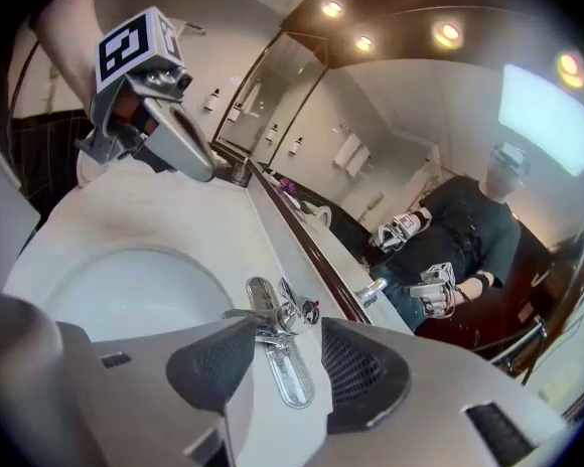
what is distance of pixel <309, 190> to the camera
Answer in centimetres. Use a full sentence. Pixel <309, 190> lies at roughly 169.5 cm from the camera.
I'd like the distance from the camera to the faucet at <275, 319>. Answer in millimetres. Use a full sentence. The range from the camera to the faucet at <275, 319> is 211 mm.
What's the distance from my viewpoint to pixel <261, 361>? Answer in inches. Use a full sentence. The camera is separated from pixel <261, 361> by 7.9 in.
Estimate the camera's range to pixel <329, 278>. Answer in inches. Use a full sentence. Seen from the camera, pixel <329, 278> lies at a depth of 11.7 in.
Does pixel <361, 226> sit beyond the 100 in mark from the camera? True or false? False.
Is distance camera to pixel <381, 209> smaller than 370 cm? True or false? True.
